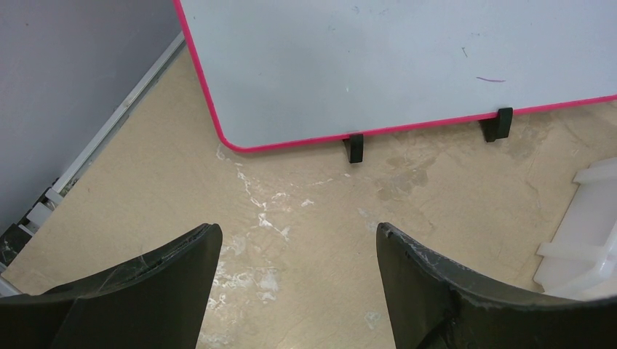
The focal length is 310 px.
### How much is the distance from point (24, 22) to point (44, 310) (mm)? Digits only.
321

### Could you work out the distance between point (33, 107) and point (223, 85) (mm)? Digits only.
192

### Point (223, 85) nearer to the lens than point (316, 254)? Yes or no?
yes

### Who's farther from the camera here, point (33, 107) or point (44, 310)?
point (33, 107)

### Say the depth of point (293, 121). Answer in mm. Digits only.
301

